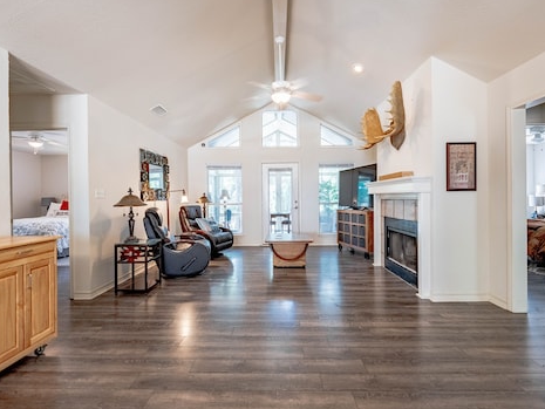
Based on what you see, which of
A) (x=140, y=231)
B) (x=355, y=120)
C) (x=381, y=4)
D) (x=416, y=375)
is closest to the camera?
(x=416, y=375)

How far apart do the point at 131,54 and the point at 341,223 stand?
5.14m

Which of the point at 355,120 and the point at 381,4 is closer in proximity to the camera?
the point at 381,4

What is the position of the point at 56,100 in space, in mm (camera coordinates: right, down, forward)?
(-2523, -1224, 3689)

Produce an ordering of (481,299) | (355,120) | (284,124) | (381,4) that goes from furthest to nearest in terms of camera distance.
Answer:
(284,124) > (355,120) > (481,299) > (381,4)

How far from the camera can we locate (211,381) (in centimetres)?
202

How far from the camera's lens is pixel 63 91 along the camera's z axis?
3.59 metres

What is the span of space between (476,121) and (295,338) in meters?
2.98

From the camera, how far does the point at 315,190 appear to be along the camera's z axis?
7602 mm

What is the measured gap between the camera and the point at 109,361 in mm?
2272

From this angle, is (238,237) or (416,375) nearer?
(416,375)

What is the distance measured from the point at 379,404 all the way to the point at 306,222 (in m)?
5.88

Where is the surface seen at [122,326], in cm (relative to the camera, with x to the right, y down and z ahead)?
(-136, 110, 290)

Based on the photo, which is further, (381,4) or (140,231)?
(140,231)

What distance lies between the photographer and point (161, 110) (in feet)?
16.3

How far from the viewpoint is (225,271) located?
5017 mm

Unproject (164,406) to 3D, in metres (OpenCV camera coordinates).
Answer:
(-0.60, 1.11, 1.79)

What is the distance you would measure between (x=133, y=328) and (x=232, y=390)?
1.36 meters

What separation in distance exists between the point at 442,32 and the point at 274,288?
3.28 meters

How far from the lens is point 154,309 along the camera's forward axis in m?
3.32

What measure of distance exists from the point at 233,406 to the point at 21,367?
5.14 feet

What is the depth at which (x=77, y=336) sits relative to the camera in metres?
2.69

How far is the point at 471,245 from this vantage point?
3516 mm
